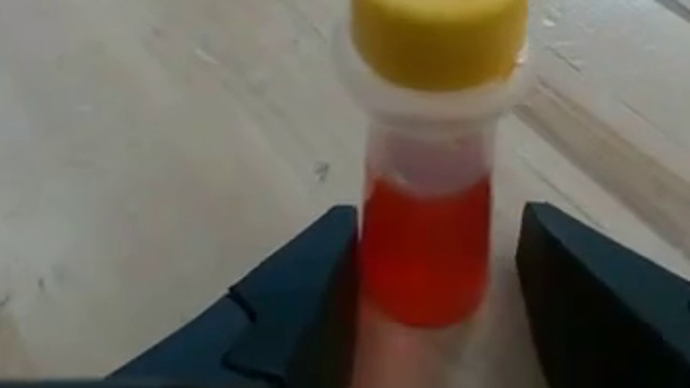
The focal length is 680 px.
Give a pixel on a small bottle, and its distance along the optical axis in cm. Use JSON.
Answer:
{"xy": [433, 112], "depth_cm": 8.4}

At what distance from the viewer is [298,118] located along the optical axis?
0.112 meters

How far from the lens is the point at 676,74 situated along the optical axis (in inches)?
4.38

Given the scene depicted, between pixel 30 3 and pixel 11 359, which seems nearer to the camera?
pixel 11 359

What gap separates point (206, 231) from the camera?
0.103 metres

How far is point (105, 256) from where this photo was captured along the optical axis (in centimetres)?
10.2

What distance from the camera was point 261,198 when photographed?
0.344ft

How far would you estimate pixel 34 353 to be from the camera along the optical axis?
3.75 inches

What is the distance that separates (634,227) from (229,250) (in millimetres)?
59

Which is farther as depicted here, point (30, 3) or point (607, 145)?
point (30, 3)

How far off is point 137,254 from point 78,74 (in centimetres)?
3.7

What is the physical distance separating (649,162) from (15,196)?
0.098 m

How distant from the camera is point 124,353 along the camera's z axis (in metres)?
0.095

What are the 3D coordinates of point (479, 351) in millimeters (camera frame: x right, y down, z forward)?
(18, 21, 93)

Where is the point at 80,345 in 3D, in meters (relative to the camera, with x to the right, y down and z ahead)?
(-0.035, 0.020, 0.096)

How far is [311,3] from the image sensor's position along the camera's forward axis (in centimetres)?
12.3

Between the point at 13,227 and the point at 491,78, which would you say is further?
the point at 13,227
